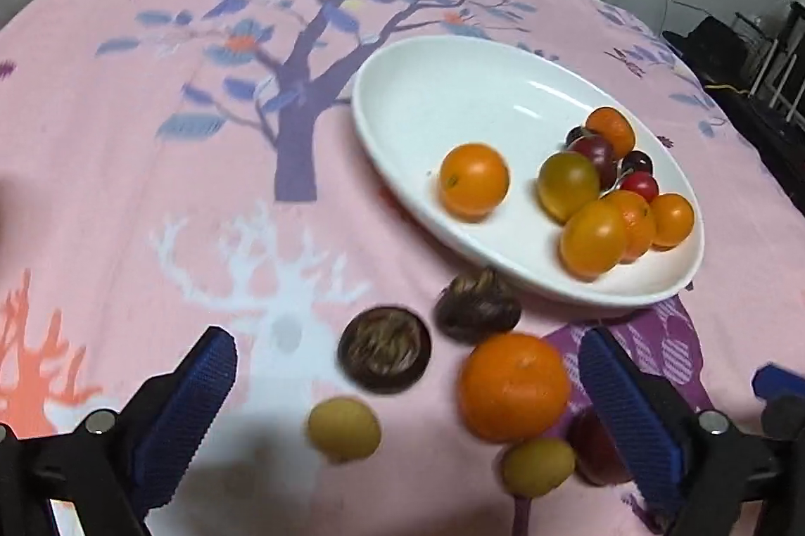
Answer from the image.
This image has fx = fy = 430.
**Question:** Please tell me the depth of the plate as seen from the camera. Measure in inches.
**Answer:** 12.0 in.

**Question:** Looking at the picture, what's the actual width of the dark round husked fruit at x=386, y=342 (inches)?
**Answer:** 1.4 in.

**Question:** What's the range from the camera to the dark round husked fruit at x=386, y=342 (inches)?
**Answer:** 6.5 in.

